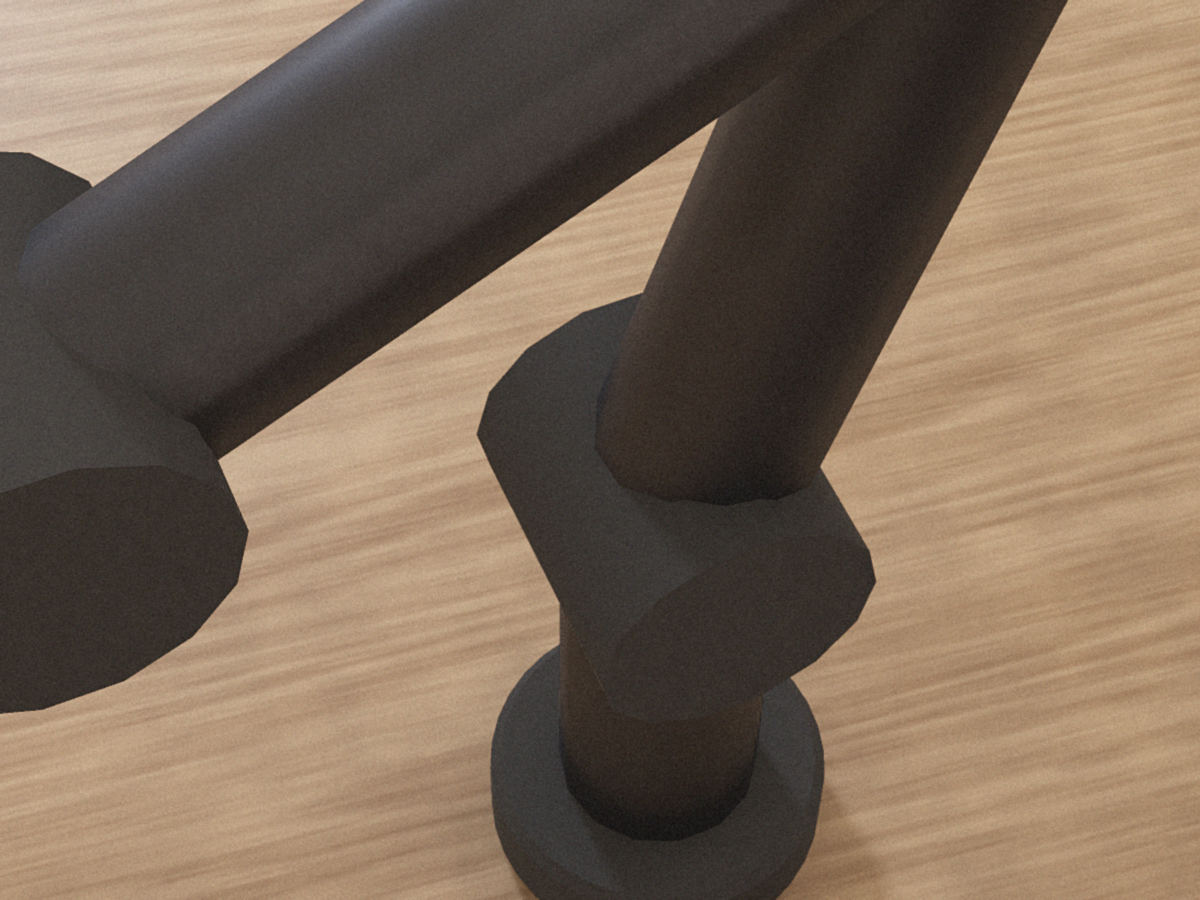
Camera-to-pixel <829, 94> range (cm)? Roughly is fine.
Around 73 cm.
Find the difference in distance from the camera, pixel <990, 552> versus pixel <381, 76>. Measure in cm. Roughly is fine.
Around 48 cm.
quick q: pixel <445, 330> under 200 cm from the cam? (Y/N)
Y.
